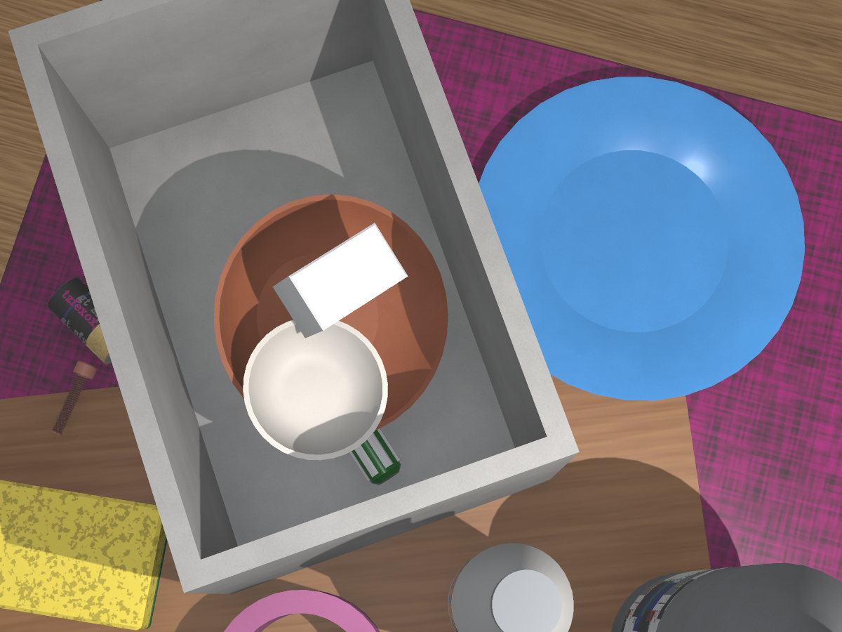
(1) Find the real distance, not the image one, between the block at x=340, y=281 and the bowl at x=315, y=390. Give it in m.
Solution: 0.083 metres or so.
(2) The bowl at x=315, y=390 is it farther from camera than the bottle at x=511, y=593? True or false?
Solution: true
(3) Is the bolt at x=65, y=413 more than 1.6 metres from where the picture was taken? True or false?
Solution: false
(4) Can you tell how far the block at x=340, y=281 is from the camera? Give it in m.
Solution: Somewhere near 0.730 metres.
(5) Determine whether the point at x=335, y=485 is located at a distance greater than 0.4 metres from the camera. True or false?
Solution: true
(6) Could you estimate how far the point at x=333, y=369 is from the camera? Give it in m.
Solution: About 0.788 metres from the camera.
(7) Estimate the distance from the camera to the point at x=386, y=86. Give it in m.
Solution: The camera is 0.853 metres from the point at x=386, y=86.
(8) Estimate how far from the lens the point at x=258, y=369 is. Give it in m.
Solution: Depth: 0.768 metres.
